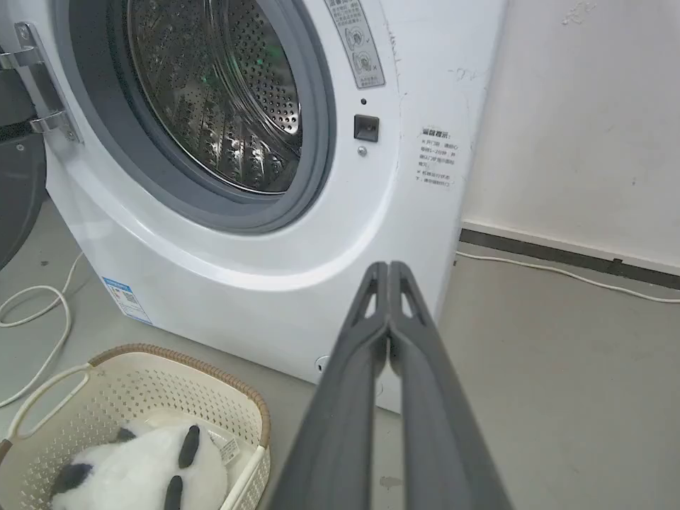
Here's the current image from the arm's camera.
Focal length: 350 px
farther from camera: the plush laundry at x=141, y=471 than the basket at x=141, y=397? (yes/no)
no
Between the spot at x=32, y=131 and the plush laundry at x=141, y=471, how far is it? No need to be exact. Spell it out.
forty-four centimetres
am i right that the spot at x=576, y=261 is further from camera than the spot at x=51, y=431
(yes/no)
yes
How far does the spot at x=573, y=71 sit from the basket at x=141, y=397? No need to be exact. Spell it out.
ninety-three centimetres
